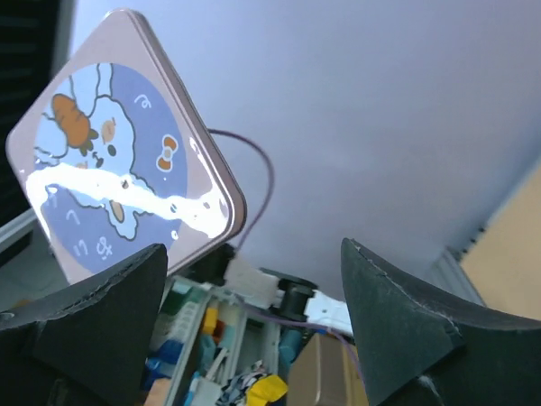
What depth would a depth sensor at the camera report for the surface at (296, 189)?
A: 787 mm
B: 2436 mm
C: 1385 mm
D: 447 mm
=> A
Which of the surface at (280, 168) and the surface at (176, 10) is at the greater distance from the camera?
A: the surface at (280, 168)
B: the surface at (176, 10)
=> A
Ranking the surface at (286, 98) and the surface at (212, 262) by distance from the camera, which comes out farther?
A: the surface at (286, 98)
B: the surface at (212, 262)
=> A
Please report the distance between the lens and the surface at (482, 223).
A: 273 mm
B: 767 mm
C: 457 mm
=> B
what is distance of the surface at (119, 78) to the camera
A: 247 mm
B: 150 mm
=> A
Using depth, how far is the surface at (119, 78) from the surface at (280, 168)?
A: 870 mm
B: 535 mm
=> B
